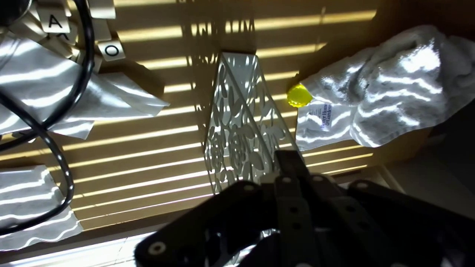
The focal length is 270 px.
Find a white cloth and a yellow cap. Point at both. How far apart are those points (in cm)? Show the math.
White cloth: at (400, 88), depth ~ 32.7 cm
Yellow cap: at (299, 95), depth ~ 33.6 cm
Offset across the image ~ 12.0 cm
Depth offset = 33.6 - 32.7 = 0.9 cm
Total distance = sqrt(offset across the image**2 + depth offset**2) = sqrt(12.0**2 + 0.9**2) = 12.0 cm
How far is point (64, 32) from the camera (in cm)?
22.5
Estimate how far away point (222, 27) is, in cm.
26.4
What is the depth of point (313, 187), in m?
0.12
